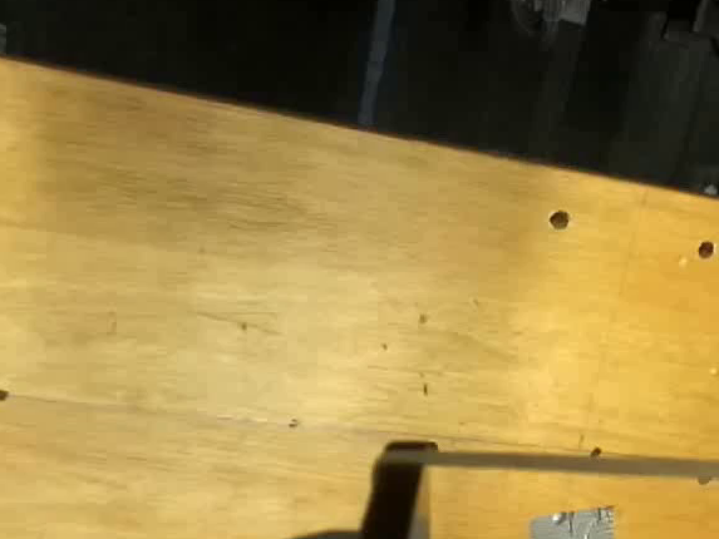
Please tell me the depth of the spot at <400, 420> as seen from the camera. In centimeters, please. Tell me briefly.

The spot at <400, 420> sits 45.6 cm from the camera.

Please tell me the depth of the spot at <326, 439> as seen from the camera. In centimeters, please. Tell me briefly.

The spot at <326, 439> sits 45.5 cm from the camera.

Please tell me the depth of the spot at <132, 382> as seen from the camera. In centimeters, please. Tell me briefly.

The spot at <132, 382> sits 43.9 cm from the camera.

Please tell me the depth of the spot at <89, 479> as seen from the camera. In centimeters, please. Tell me briefly.

The spot at <89, 479> sits 44.9 cm from the camera.

Please tell me the depth of the spot at <685, 161> as seen from the camera. In centimeters, please. Tell me briefly.

The spot at <685, 161> sits 128.6 cm from the camera.

